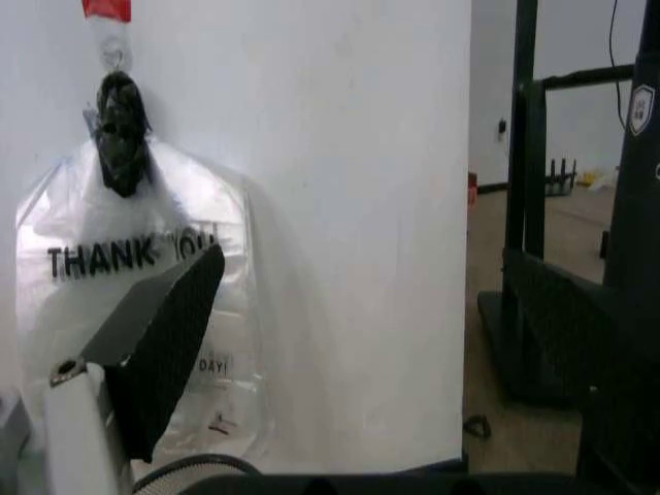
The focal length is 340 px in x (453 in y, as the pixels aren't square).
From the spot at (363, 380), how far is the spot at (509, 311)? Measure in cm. 65 centimetres.
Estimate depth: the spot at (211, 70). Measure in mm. 465 millimetres.
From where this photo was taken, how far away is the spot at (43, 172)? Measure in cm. 46 centimetres.
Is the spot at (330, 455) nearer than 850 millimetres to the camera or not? Yes.
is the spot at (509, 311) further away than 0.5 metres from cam Yes.
